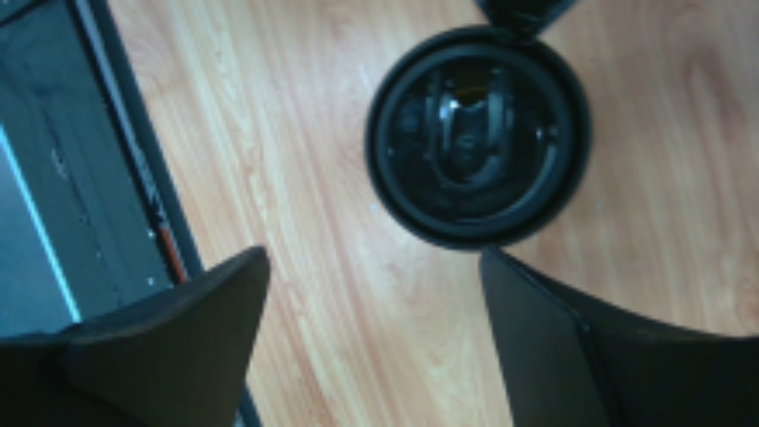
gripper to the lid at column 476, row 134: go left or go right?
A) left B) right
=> B
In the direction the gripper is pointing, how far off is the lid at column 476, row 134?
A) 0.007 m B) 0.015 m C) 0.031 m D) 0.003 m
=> C
